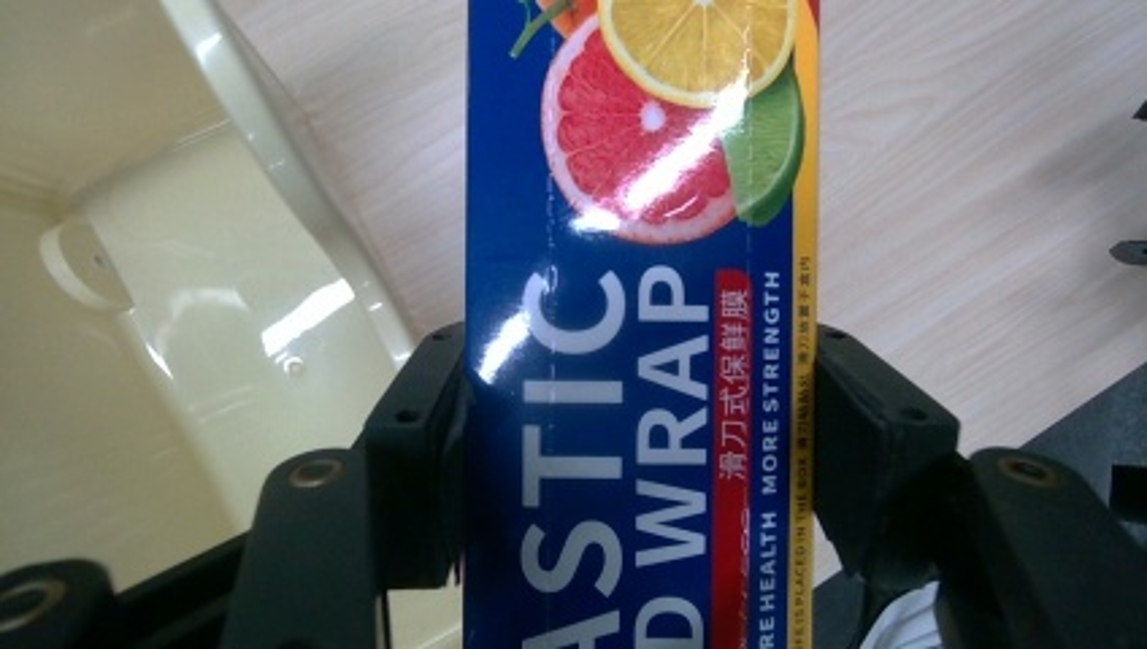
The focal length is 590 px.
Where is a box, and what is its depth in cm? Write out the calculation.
Location: (642, 123)
Endpoints: (469, 322), (812, 326)
Size in the image = √((812 − 469)² + (326 − 322)²) = 343 px
True size ≈ 5.1 cm
Depth = focal length × true size / size in the image = 590 × 5.1 / 343 = 8.8 cm
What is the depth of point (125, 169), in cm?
32.3
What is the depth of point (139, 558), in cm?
25.7
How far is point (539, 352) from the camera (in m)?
0.086
